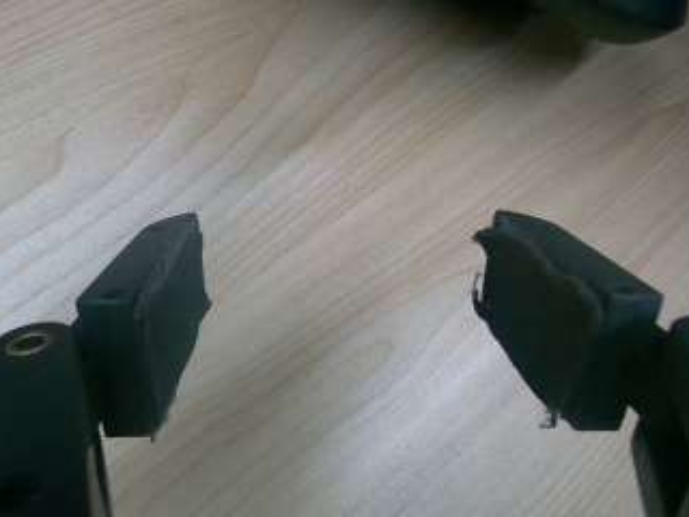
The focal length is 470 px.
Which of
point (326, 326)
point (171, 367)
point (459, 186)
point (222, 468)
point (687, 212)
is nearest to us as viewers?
point (171, 367)

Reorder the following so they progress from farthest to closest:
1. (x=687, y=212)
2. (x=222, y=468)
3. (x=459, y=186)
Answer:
(x=687, y=212), (x=459, y=186), (x=222, y=468)

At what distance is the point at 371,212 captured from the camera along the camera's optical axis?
183 millimetres

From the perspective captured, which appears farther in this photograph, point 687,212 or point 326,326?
point 687,212

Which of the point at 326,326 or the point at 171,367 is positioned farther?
the point at 326,326

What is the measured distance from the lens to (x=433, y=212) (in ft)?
0.619

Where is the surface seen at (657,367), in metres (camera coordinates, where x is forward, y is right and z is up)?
(0.074, 0.047, -0.017)

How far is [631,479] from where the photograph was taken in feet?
0.568

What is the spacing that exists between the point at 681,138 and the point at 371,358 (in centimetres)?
18.6

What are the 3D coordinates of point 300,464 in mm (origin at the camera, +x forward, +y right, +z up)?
(150, -15, -67)

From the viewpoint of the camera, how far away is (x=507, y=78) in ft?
0.714

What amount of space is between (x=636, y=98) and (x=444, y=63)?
0.097m

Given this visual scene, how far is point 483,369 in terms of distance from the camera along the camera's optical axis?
17.4 cm

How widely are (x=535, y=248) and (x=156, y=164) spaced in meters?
0.136

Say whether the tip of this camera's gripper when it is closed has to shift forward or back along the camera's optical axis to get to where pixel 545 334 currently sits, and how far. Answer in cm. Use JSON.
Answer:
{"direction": "back", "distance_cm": 2.0}

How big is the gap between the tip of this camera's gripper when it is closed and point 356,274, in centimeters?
6.7

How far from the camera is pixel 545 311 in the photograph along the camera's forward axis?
0.087 metres

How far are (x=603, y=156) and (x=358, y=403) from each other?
6.17 inches

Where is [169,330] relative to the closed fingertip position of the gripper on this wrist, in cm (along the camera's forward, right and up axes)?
(-2.4, -3.0, -1.8)

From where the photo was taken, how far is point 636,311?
73 mm

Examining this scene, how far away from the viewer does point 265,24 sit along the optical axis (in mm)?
198

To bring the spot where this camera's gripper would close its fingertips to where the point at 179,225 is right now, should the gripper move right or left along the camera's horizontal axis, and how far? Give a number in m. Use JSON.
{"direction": "left", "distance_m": 0.033}

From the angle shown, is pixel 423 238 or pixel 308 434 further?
pixel 423 238

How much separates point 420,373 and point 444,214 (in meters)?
0.064

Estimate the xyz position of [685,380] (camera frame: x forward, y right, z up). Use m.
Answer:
(0.065, 0.045, -0.016)

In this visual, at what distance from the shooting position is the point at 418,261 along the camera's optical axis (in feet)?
0.594

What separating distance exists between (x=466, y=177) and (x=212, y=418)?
0.135 meters
